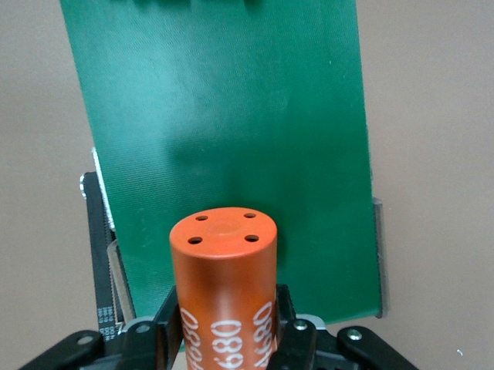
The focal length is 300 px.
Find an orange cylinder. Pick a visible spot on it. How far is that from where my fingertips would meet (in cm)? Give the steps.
Where the fingertips would meet: at (230, 301), depth ≈ 16.4 cm
Orange cylinder: at (224, 247), depth ≈ 11.2 cm
Forward = object depth - fingertip depth = 11.2 - 16.4 = -5.2 cm
Right of the fingertips ≈ 0.1 cm
Down from the fingertips ≈ -4.0 cm
Distance = √(forward² + right² + down²) = √((-5.2)² + 0.1² + (-4.0)²) = 6.6 cm
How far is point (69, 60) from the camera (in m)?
0.21
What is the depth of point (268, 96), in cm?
16.1
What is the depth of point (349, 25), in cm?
15.7
